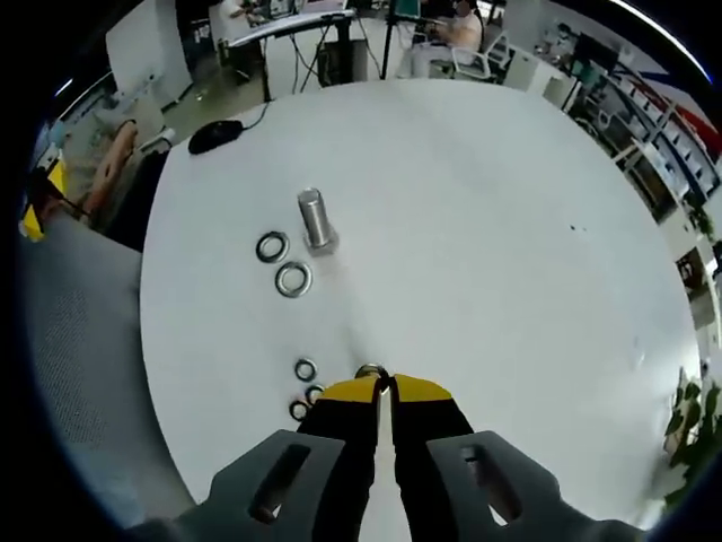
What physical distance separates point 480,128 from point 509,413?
0.432 metres

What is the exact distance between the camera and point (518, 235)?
247 mm

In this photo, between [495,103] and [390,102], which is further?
[495,103]

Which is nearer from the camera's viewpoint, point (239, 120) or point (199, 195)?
point (199, 195)

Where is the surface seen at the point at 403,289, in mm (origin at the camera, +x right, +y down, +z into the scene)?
(23, 18, 212)

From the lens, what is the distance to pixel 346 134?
0.308 m

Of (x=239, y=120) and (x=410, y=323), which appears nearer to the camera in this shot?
(x=410, y=323)

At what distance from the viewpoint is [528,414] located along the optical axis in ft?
0.533

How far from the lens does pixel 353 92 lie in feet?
1.255

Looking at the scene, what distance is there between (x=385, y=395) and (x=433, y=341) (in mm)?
61

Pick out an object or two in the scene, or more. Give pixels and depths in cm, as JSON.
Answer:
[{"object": "black mouse", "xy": [211, 137], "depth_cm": 28.3}, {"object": "white table", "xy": [508, 250], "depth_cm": 23.7}, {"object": "small metal washer", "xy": [370, 369], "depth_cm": 18.0}, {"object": "larger threaded stud", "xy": [316, 218], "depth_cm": 18.2}]

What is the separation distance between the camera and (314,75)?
136.4 cm

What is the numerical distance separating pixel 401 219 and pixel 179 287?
258 millimetres

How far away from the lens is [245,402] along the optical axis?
159 millimetres

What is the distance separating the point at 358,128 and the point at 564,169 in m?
0.396

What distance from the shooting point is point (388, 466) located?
0.145 m

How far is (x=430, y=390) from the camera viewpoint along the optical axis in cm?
8.4

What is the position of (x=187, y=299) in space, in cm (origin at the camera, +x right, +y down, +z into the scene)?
(-20.0, 3.2, 19.3)
